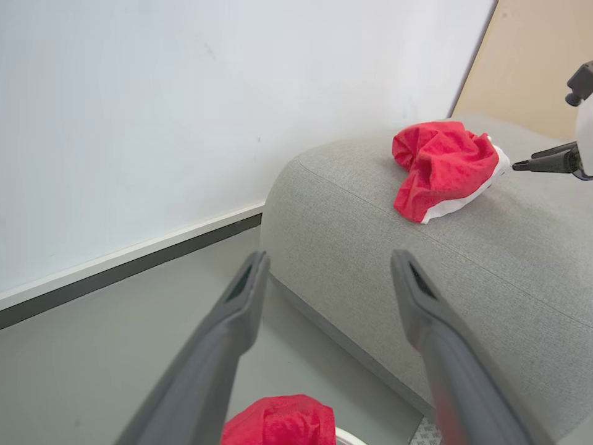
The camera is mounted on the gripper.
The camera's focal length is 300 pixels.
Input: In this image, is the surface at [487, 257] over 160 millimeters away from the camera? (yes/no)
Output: yes
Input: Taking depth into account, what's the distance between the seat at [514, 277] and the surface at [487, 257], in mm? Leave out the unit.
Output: 37
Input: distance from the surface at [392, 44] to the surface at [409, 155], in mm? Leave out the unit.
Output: 672
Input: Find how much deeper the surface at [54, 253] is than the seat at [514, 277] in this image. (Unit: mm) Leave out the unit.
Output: 215
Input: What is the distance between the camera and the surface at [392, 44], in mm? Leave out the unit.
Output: 922
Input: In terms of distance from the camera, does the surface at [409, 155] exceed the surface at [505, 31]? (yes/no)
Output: no
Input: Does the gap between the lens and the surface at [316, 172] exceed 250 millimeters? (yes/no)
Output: yes
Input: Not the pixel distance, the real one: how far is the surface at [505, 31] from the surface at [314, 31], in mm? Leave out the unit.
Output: 1040
